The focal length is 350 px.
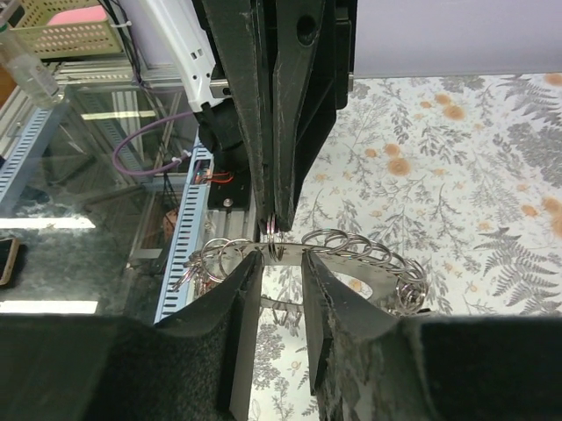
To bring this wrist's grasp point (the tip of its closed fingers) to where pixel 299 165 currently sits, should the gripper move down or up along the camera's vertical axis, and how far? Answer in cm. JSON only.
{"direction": "up", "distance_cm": 4.3}

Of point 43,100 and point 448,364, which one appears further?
point 43,100

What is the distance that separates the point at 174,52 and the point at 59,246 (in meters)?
0.363

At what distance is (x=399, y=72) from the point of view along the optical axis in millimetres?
786

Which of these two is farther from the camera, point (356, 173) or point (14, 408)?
point (356, 173)

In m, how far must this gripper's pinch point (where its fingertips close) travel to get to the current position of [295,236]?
0.385

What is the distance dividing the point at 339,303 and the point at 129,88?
83.4 centimetres

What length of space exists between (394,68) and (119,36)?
0.601 m

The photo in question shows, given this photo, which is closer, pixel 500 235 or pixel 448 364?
pixel 448 364

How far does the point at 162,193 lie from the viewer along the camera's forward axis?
1.963ft

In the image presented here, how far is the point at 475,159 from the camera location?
592 millimetres

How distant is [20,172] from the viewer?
649 millimetres

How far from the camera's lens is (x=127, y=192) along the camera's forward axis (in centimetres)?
60.5

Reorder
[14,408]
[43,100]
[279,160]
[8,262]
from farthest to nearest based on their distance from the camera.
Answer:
[43,100], [8,262], [279,160], [14,408]

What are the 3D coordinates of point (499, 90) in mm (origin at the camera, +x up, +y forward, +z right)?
(248, 680, 430)

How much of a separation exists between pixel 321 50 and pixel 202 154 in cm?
51.6

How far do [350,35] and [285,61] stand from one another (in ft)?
0.147

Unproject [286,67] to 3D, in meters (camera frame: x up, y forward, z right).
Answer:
(0.057, 0.132, 0.001)

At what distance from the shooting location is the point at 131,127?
700 millimetres

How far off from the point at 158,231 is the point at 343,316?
52.4 cm

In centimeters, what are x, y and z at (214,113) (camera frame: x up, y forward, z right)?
(14.2, 48.4, -9.8)

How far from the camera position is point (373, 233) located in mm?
528

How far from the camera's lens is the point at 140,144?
66.6 centimetres

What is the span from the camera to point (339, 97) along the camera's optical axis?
0.598 ft

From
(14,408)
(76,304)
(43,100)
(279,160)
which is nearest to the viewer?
(14,408)

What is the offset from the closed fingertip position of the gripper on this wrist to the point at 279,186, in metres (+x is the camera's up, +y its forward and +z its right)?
(0.030, -0.005, -0.001)

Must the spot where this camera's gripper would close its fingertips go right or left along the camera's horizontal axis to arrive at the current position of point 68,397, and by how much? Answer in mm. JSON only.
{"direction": "left", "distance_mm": 18}
